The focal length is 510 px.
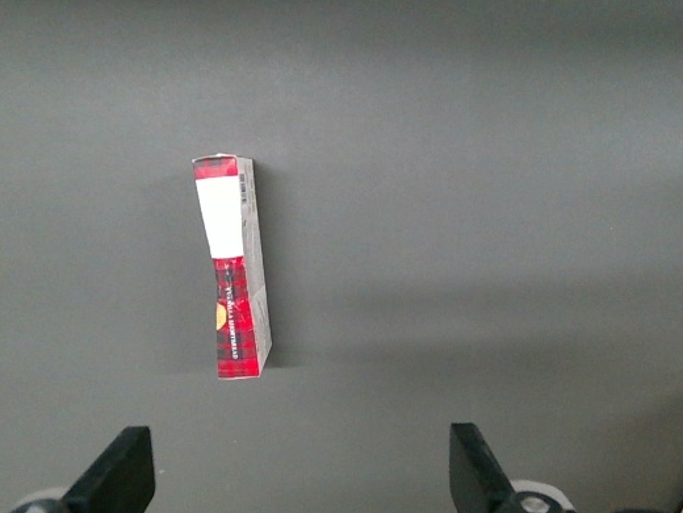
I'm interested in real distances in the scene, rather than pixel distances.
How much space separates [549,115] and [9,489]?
73.4cm

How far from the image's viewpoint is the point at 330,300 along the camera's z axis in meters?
0.538

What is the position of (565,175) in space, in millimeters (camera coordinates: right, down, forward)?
(227, -82, 518)

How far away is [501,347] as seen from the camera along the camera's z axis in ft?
1.813

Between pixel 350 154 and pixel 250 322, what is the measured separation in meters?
0.193

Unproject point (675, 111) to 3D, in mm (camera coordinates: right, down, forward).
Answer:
(332, -144, 510)

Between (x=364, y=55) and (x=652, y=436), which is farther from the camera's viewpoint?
(x=652, y=436)

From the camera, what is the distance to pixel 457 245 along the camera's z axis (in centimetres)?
53.0

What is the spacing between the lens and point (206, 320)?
0.551 m

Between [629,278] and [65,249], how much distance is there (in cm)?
59.3

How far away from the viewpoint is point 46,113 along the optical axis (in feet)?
1.631

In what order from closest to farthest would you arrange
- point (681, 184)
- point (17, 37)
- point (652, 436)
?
point (17, 37)
point (681, 184)
point (652, 436)

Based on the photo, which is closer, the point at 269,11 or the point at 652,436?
the point at 269,11

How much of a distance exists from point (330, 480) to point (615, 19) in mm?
564

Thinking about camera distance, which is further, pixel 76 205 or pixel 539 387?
pixel 539 387

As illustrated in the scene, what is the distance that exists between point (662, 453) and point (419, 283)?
351 mm

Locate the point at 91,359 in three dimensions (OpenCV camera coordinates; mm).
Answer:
(-271, 112, 544)

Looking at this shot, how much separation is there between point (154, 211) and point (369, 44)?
0.885 feet

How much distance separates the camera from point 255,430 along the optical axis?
565 mm

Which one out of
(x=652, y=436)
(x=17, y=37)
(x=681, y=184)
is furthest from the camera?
(x=652, y=436)

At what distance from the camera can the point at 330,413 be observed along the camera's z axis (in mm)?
563

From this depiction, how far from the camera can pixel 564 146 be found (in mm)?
513

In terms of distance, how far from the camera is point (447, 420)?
59.2cm
